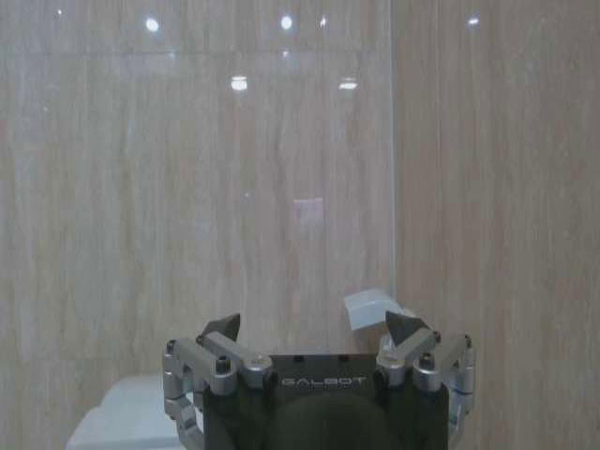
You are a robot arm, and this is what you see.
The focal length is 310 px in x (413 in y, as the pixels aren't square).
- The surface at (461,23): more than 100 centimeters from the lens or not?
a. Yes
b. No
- b
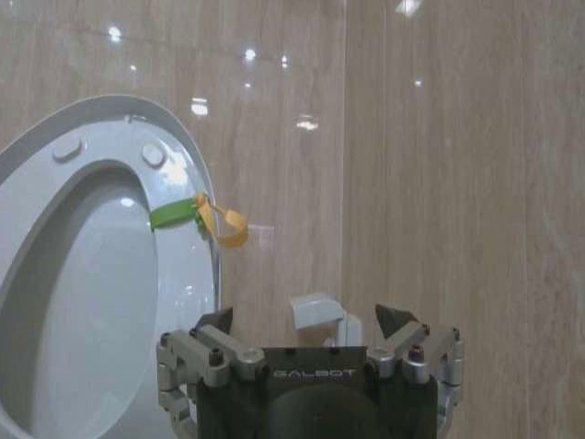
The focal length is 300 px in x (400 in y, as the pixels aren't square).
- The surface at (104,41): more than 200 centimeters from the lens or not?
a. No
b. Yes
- a
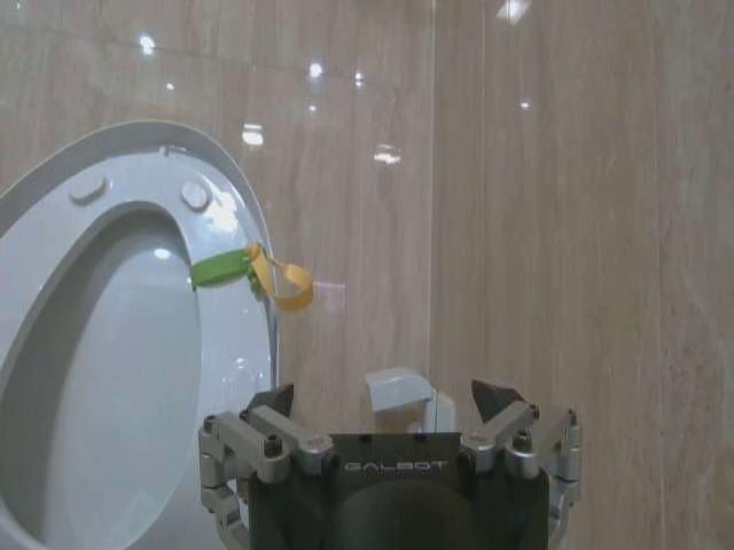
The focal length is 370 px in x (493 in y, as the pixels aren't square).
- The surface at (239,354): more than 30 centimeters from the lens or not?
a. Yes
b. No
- a
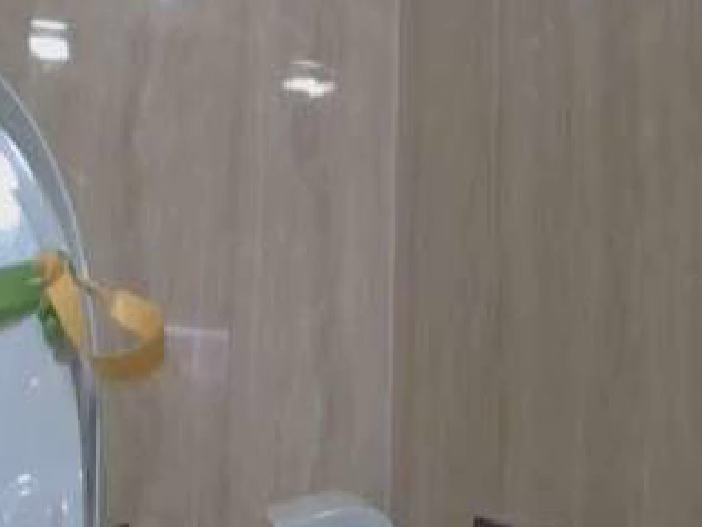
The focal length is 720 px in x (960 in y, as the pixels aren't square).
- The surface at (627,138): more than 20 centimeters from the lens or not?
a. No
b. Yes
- b
